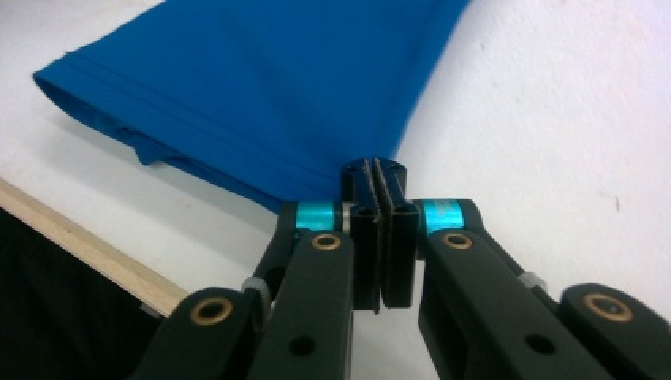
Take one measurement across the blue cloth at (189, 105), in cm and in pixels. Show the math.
Physical span ~ 17.3 cm
Edge pixels: (59, 105), (413, 105)
Span in pixels = 413 - 59 = 354 px
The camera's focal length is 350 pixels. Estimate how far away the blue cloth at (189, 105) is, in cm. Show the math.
Distance = focal length * physical span / span in pixels = 350 * 17.3 / 354 = 17.1 cm
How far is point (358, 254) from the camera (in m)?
0.084
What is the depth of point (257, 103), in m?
0.162
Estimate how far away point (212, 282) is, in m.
0.127
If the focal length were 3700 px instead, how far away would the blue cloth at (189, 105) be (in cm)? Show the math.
Distance = focal length * physical span / span in pixels = 3700 * 17.3 / 354 = 180.8 cm
